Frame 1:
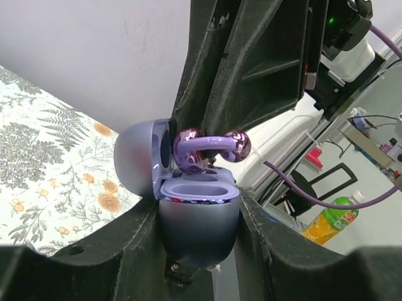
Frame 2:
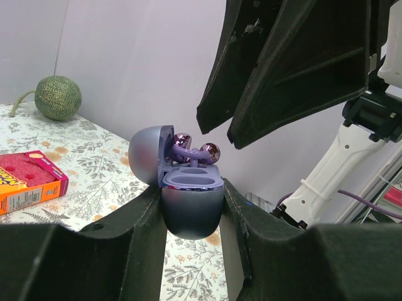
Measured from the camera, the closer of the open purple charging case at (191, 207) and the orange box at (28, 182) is the open purple charging case.
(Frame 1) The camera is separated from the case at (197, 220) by four inches.
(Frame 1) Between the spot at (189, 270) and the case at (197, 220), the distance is seventeen inches.
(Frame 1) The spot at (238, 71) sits five inches from the camera.
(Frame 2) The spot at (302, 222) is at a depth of eighteen inches.
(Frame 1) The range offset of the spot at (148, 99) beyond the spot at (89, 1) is four inches.
